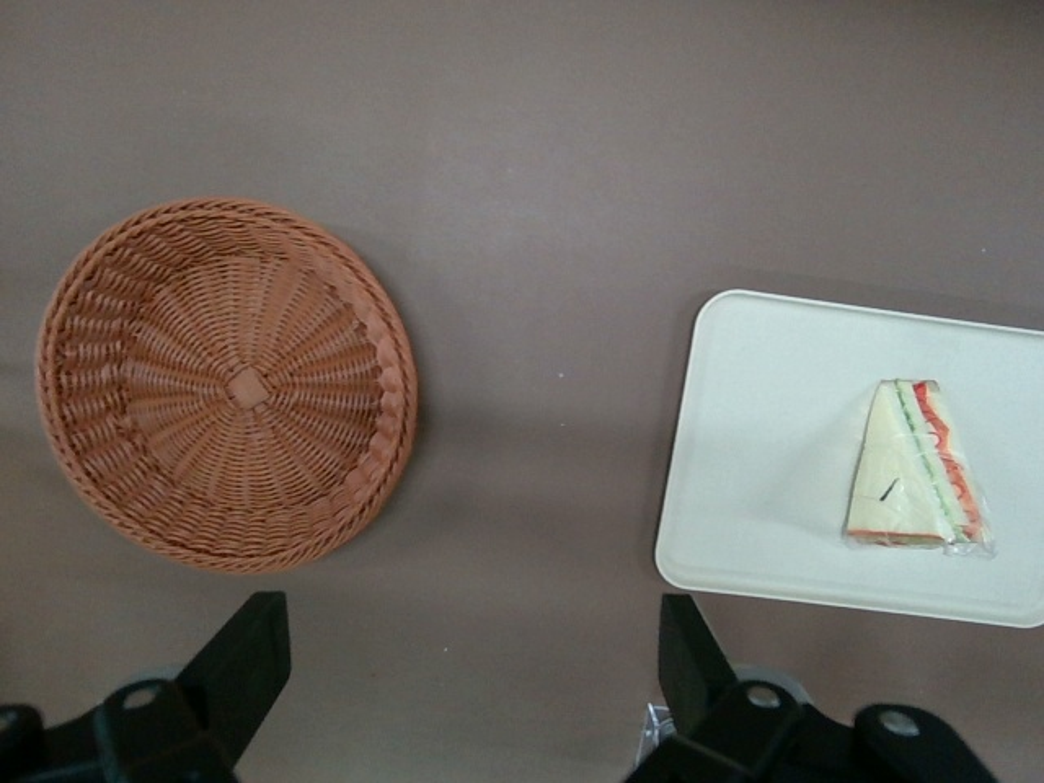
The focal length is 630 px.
[request] How far away from the viewer does the round reddish-brown wicker basket located at (225, 374) sit? Reply in plain English.
[reply] The camera is separated from the round reddish-brown wicker basket located at (225, 374) by 52.5cm.
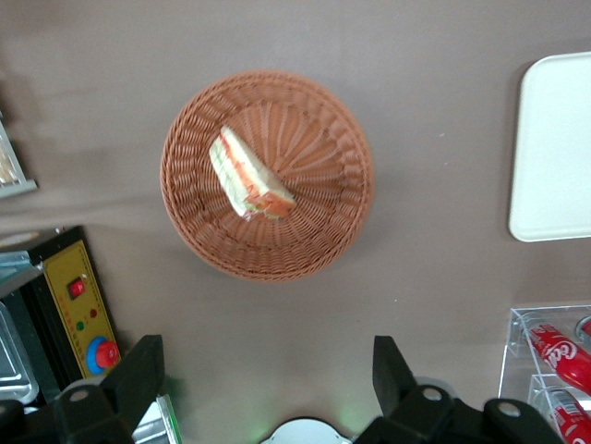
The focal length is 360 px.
[request] How far away from the viewer does the round reddish-brown wicker basket located at (298, 129) sit? Reply in plain English.
[reply] The camera is separated from the round reddish-brown wicker basket located at (298, 129) by 50.9cm.
